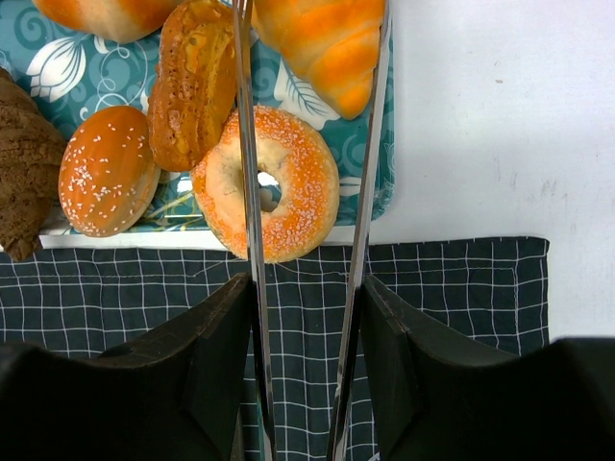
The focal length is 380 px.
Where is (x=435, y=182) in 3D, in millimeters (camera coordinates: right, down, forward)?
(85, -30, 245)

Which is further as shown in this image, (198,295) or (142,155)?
(198,295)

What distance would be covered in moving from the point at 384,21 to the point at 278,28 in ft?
0.194

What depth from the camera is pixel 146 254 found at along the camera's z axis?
266mm

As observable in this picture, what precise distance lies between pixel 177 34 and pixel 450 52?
16.5cm

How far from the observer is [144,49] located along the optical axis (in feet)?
0.815

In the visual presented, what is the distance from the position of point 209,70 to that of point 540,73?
7.96 inches

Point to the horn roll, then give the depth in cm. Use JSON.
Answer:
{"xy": [328, 47], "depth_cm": 20.5}

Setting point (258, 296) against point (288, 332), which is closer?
point (258, 296)

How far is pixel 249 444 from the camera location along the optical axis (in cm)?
26.3

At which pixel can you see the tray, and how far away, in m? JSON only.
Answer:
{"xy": [59, 79], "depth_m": 0.255}

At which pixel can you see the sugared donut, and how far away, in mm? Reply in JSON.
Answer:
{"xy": [309, 196], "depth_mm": 207}

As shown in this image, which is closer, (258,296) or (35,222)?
(258,296)

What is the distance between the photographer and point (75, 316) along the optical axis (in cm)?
27.5

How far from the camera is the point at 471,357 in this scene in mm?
66

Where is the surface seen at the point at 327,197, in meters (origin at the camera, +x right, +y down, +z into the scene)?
(0.013, -0.017, 0.210)

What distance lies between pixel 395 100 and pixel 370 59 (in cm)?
4.0

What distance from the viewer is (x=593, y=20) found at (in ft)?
0.750

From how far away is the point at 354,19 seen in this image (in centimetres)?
20.0

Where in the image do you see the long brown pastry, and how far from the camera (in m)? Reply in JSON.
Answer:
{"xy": [192, 86], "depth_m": 0.203}

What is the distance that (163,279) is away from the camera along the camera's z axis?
0.875 ft
